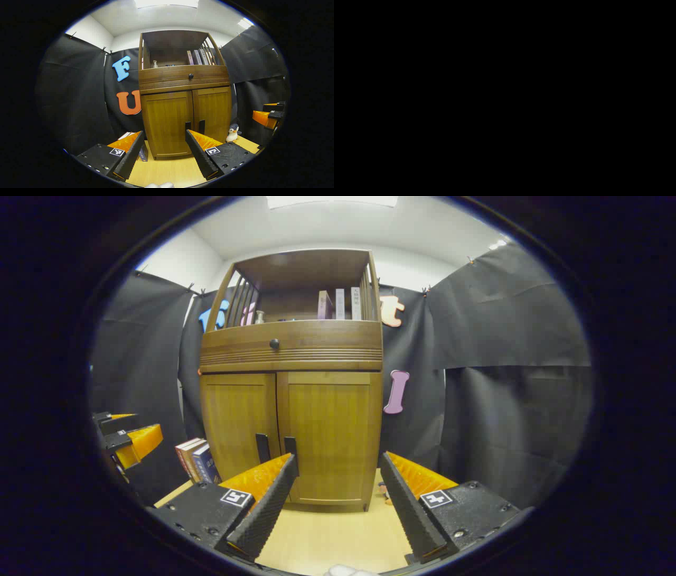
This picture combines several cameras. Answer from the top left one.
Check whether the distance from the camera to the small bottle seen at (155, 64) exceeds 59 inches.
No
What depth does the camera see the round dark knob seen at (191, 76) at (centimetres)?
Approx. 40.3 centimetres
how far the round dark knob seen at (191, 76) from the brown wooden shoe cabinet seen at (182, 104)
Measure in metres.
Approx. 0.168 metres
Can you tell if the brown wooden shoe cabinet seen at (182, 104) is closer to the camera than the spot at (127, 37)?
Yes
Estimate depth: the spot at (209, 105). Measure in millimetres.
Approx. 413 millimetres
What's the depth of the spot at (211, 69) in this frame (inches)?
Approx. 16.1 inches
